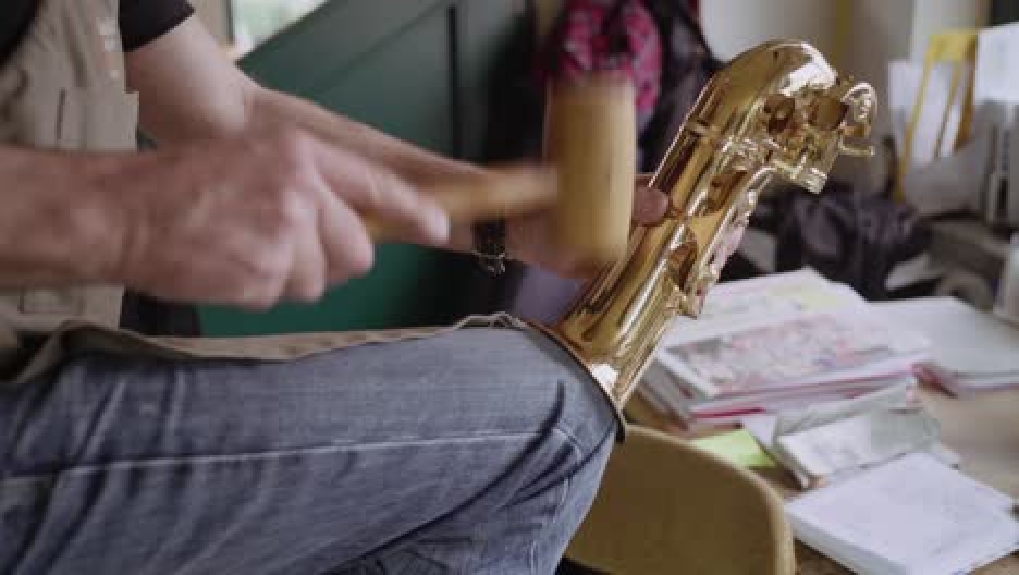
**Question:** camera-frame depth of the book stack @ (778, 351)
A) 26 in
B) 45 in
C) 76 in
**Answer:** C)

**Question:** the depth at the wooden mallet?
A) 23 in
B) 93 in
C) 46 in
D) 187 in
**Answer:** C)

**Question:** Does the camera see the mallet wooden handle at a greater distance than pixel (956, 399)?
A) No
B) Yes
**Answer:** A)

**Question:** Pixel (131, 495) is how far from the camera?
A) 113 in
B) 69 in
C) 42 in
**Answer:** C)

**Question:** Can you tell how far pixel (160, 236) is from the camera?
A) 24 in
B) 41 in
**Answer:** B)

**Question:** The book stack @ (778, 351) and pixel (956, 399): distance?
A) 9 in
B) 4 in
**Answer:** A)

